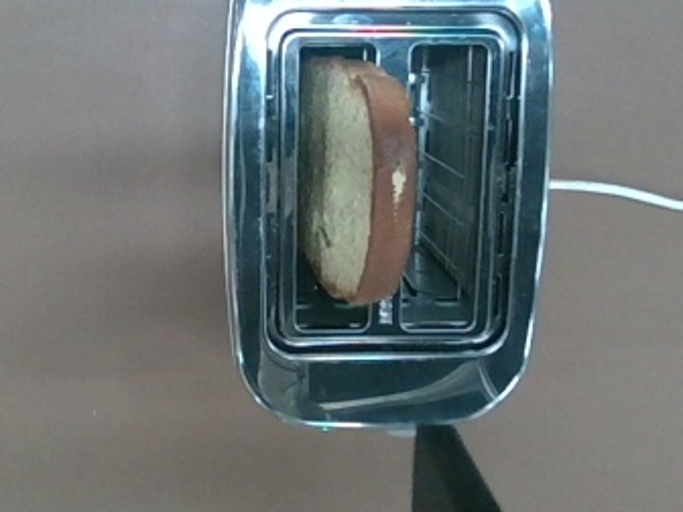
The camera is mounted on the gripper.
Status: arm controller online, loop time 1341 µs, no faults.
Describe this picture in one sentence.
A shiny metal two-slot toaster is seen from above on a plain brownish surface, with a slice of bread in its left slot and the right slot empty.

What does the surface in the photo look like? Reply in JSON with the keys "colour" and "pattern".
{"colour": "greyish brown", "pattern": "plain"}

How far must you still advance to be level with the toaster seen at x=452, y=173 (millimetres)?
250 mm

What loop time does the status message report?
1341 µs

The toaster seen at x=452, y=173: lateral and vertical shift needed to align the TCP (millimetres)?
122 mm right, then 21 mm up

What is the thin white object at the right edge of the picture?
It is a white cord that runs up to the side of the metal appliance.

